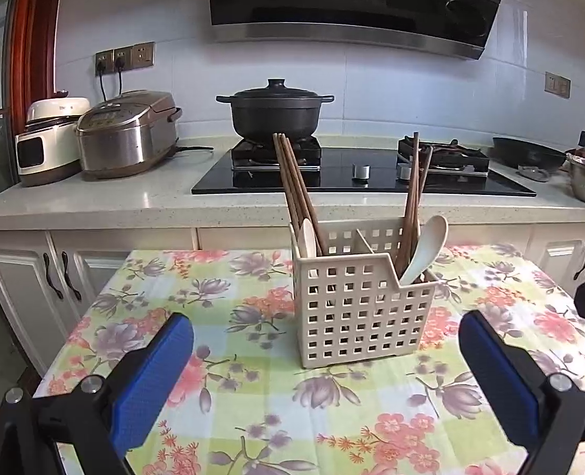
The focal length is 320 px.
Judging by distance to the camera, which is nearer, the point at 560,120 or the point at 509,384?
the point at 509,384

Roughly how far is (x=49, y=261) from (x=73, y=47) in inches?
34.90

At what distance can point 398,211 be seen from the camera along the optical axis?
22.05 inches

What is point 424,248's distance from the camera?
340 mm

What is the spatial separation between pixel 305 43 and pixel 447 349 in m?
0.997

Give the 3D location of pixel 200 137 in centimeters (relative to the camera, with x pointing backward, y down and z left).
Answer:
(-108.2, -34.8, 33.1)

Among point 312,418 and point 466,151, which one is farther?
point 466,151

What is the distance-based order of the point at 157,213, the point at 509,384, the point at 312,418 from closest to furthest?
the point at 509,384 < the point at 312,418 < the point at 157,213

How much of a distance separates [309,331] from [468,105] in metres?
1.123

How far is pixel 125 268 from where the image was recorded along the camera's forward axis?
0.550 meters

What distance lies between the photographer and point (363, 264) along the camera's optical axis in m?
0.290

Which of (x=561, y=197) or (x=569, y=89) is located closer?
(x=561, y=197)

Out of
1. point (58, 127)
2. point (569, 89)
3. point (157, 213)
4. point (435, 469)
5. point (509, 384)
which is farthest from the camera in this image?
point (569, 89)

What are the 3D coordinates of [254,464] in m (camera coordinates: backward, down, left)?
(-0.240, 0.204, 0.040)

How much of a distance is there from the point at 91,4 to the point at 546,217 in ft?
5.371

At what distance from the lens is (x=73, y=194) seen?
0.663m

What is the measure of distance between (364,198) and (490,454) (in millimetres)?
474

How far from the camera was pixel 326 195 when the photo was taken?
0.605 metres

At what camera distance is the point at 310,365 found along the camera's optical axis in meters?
0.345

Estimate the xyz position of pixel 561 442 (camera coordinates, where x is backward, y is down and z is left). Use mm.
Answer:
(-40, 46, -56)

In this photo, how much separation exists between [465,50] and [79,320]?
1.434 metres

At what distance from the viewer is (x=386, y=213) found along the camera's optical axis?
0.562 metres

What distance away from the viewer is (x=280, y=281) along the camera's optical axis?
0.517 m
